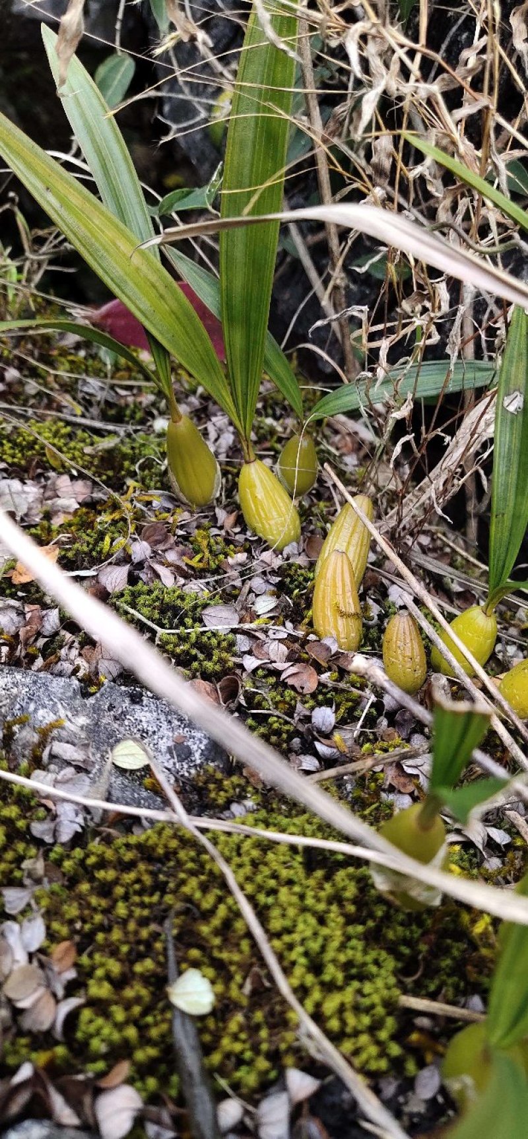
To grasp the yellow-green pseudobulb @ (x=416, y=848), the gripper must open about 1.9 cm.
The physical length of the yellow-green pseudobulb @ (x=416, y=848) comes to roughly 2.8 cm.
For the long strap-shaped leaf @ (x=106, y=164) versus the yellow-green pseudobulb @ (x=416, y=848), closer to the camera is the yellow-green pseudobulb.
